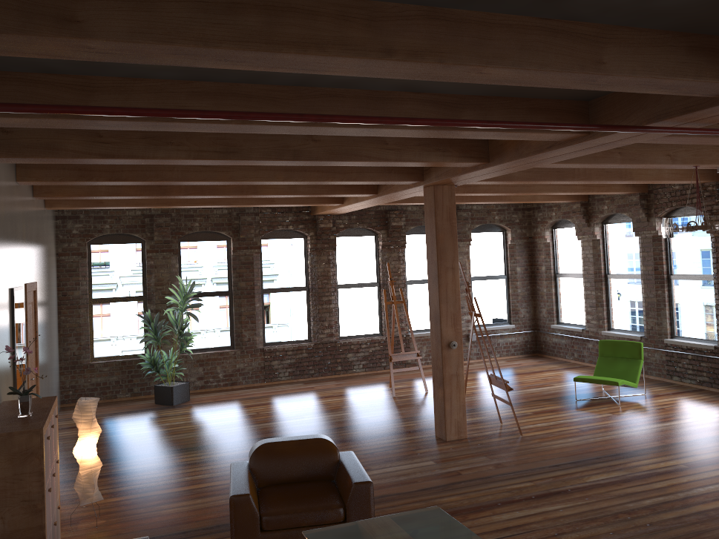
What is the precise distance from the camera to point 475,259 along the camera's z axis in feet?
45.6

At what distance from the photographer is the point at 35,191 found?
771cm

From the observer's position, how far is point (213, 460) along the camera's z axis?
25.0ft

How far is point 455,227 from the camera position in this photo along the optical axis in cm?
802

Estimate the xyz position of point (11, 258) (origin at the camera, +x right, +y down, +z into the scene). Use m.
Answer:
(-3.17, -0.10, 5.95)

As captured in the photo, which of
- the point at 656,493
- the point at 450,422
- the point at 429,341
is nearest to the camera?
the point at 656,493

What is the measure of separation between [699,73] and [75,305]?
1006 cm

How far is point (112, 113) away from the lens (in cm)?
328

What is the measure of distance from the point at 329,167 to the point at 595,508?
4.33 m

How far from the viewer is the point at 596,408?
9.33 metres

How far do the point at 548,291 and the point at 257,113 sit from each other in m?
11.2

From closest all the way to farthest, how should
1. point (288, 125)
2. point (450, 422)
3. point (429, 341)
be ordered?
1. point (288, 125)
2. point (450, 422)
3. point (429, 341)

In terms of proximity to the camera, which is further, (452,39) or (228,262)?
(228,262)

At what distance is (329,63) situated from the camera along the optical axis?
9.66 feet

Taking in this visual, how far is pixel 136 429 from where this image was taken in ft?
30.1

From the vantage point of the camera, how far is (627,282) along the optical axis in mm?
11833

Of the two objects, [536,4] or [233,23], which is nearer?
[233,23]

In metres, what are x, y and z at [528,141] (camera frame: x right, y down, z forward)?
(1.53, -1.15, 5.90)

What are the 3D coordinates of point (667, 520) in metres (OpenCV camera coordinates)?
(2.50, 2.03, 5.48)

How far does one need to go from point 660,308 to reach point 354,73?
31.0 ft

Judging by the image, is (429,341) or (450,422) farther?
(429,341)

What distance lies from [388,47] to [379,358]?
1034cm

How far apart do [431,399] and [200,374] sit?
4170 mm
